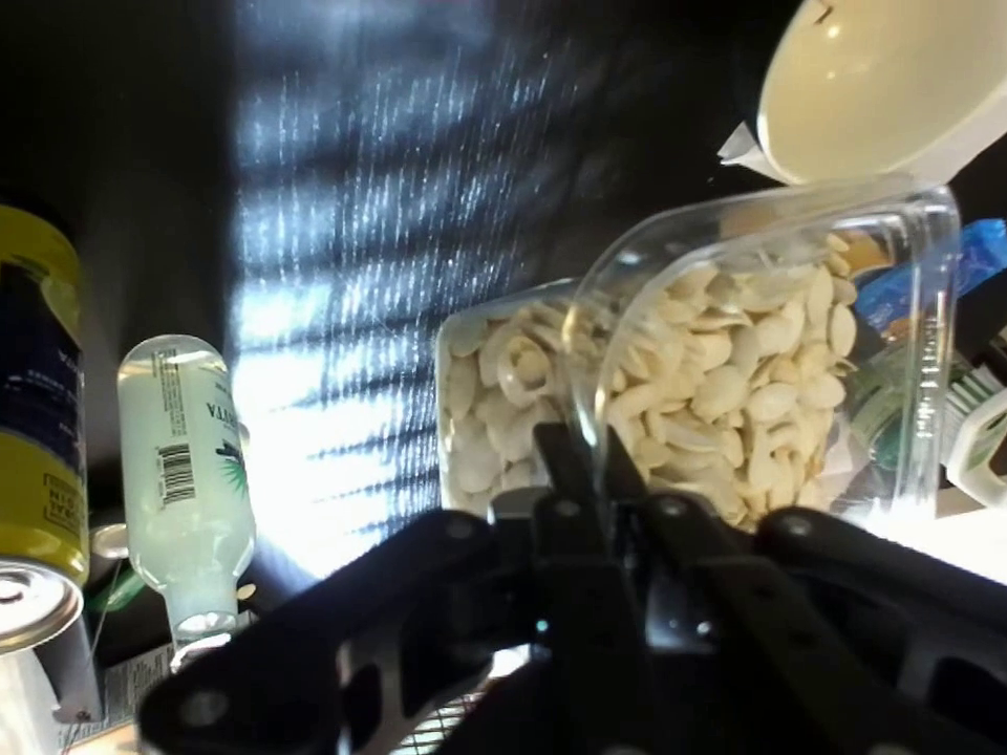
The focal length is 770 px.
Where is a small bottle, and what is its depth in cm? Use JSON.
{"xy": [186, 483], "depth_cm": 29.9}
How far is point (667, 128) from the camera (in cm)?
34.6
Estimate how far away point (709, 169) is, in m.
0.373
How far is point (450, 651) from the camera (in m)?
0.124
